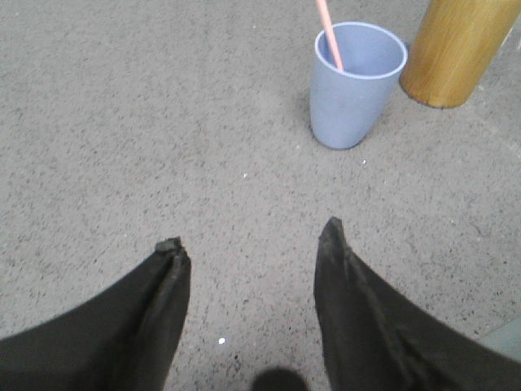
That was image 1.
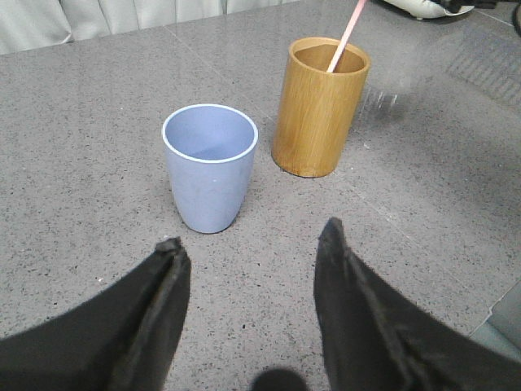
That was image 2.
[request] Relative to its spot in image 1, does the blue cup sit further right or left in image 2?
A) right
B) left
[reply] B)
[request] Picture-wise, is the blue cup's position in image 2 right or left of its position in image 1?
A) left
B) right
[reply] A)
